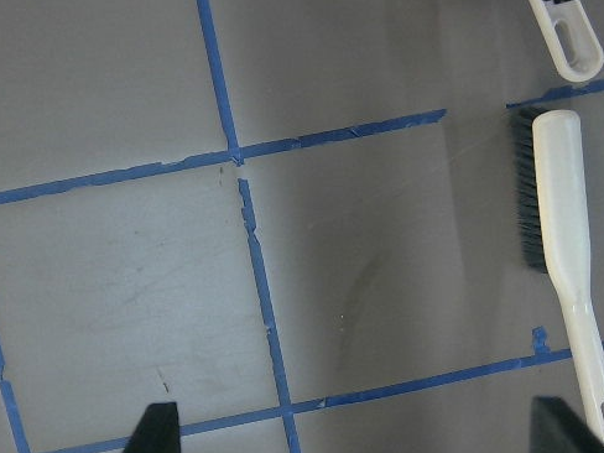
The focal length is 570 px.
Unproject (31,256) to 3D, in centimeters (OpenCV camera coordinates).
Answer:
(-23.2, 2.6, 49.5)

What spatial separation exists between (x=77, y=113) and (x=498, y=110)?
0.357 m

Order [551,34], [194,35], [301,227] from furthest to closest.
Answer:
[301,227], [194,35], [551,34]

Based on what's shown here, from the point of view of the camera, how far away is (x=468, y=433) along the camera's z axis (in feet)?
1.790

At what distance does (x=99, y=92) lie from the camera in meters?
0.473

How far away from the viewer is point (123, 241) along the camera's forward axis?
0.497 meters

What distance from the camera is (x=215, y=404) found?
52.8 centimetres

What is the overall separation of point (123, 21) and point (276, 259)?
0.772ft

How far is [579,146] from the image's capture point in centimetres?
45.5

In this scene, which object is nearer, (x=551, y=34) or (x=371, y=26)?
(x=551, y=34)

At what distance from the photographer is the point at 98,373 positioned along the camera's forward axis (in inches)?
20.37

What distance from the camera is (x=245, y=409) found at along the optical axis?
0.531 m

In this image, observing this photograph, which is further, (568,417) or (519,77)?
(519,77)

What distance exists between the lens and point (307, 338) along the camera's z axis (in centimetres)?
52.1

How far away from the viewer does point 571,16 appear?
1.349ft

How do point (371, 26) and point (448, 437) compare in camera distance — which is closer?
point (371, 26)

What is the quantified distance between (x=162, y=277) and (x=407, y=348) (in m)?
0.229

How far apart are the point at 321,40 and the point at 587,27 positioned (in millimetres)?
202

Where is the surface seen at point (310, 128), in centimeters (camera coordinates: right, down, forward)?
(0.7, -8.4, 48.8)

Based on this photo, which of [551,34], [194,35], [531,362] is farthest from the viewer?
[531,362]

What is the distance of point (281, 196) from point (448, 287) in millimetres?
172

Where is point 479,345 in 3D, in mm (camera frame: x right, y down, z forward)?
(163, 110, 530)

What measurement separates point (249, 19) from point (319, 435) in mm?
376
